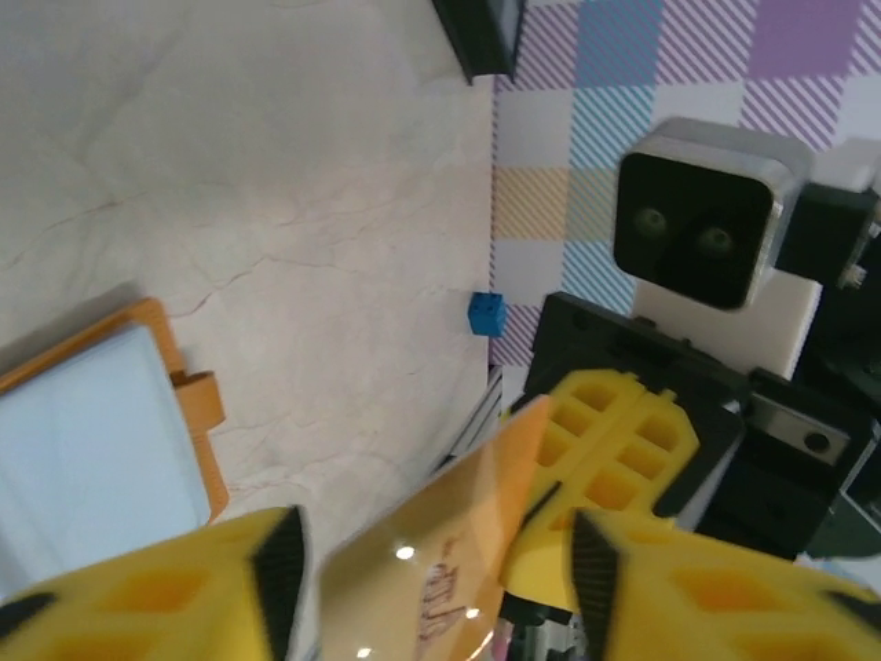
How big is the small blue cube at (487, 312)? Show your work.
Physical size ≈ 4.8 cm
Edges: (487, 292), (487, 336)
Size in the image = 336 − 292 = 44 px
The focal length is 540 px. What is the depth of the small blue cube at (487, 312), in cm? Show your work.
Depth = focal length × physical size / size in the image = 540 × 4.8 / 44 = 58.9 cm
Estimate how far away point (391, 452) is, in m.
0.427
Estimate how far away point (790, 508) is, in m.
0.155
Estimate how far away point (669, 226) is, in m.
0.146
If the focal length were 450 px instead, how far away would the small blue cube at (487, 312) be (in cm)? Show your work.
Depth = focal length × physical size / size in the image = 450 × 4.8 / 44 = 49.1 cm
